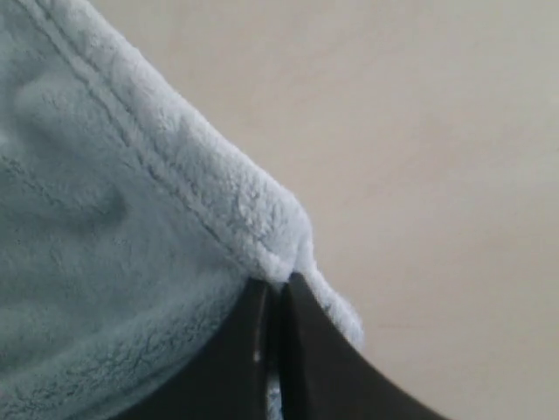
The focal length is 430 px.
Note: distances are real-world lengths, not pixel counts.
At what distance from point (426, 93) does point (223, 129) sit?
108 mm

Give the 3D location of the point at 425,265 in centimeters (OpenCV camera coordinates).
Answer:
(7.7, 3.8, 22.3)

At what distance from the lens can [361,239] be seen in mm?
218

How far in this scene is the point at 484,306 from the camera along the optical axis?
0.746 feet

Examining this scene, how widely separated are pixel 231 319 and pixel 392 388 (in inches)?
1.40

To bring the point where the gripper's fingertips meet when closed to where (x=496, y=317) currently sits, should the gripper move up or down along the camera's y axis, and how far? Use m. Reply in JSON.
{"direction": "down", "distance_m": 0.034}

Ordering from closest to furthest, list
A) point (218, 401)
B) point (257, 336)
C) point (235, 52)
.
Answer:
point (218, 401), point (257, 336), point (235, 52)

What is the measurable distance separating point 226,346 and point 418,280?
0.542 feet

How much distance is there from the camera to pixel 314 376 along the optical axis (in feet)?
0.232

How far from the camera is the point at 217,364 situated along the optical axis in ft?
0.243

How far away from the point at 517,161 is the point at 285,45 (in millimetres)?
139

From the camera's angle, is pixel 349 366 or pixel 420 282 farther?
pixel 420 282

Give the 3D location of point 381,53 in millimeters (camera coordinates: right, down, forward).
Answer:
(53, -71, 223)

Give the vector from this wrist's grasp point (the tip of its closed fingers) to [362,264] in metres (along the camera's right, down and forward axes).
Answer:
(0.044, 0.005, 0.098)

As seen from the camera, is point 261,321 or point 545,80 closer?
point 261,321

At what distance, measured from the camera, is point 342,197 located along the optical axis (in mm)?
217

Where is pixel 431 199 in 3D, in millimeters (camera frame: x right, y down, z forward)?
(81, 3, 225)

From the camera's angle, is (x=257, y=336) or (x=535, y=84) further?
(x=535, y=84)

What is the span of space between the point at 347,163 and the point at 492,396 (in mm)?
143

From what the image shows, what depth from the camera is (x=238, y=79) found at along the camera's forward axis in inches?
8.22

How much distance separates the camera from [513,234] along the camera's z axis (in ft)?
0.760

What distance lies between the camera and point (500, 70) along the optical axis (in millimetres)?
234

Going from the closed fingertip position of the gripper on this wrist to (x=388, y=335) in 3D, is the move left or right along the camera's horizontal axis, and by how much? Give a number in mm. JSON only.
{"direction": "right", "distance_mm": 57}

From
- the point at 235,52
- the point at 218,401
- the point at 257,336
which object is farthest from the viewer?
the point at 235,52

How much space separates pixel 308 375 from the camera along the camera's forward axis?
7.1cm

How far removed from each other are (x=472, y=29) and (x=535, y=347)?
172 millimetres

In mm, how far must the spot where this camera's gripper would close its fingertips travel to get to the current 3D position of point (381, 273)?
113
